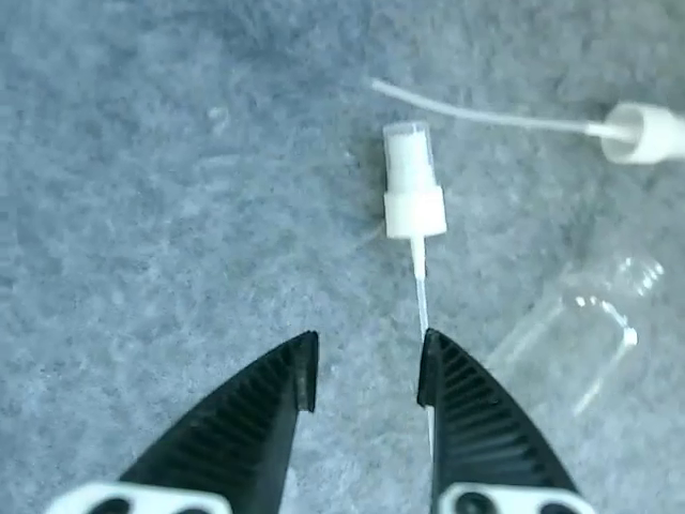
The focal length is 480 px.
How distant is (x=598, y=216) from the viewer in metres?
0.213

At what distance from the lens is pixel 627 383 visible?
0.752 feet

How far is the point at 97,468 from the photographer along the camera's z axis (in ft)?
0.625

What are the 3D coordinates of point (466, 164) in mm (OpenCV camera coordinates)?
(46, -38, 199)

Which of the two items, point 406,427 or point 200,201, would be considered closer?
point 200,201

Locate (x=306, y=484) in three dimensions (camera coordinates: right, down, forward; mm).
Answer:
(-21, 97, 208)

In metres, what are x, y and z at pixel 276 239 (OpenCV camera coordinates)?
(-0.031, -0.007, 0.190)

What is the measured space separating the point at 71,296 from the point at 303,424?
0.339ft

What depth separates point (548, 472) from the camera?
0.272 ft

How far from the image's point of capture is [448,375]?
0.365ft

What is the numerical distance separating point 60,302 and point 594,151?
0.223m

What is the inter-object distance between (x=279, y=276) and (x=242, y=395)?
9.4 cm

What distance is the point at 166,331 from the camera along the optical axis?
7.38 inches

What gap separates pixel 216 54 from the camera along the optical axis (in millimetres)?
176

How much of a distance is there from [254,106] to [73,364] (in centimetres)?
11.9

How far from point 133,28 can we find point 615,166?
0.200 metres

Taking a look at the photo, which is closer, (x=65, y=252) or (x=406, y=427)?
(x=65, y=252)

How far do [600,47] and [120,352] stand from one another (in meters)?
0.230

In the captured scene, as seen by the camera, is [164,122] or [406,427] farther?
[406,427]

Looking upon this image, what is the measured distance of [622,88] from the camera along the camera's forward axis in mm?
206

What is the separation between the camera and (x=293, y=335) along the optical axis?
0.197 meters
